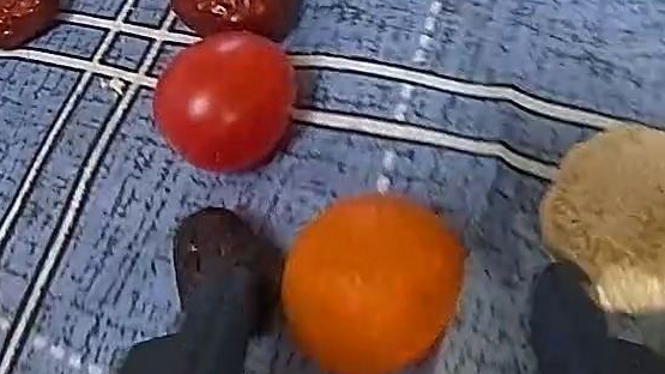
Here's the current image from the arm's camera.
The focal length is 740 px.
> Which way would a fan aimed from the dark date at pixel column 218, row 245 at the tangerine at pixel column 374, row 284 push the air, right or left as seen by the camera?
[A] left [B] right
B
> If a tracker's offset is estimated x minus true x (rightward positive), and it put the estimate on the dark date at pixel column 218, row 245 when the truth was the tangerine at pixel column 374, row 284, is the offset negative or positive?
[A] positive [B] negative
B
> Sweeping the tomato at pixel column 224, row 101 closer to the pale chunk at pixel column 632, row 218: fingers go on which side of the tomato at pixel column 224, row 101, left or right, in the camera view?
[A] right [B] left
B
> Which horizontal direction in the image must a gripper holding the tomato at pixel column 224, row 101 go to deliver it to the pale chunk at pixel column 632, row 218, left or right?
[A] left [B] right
B
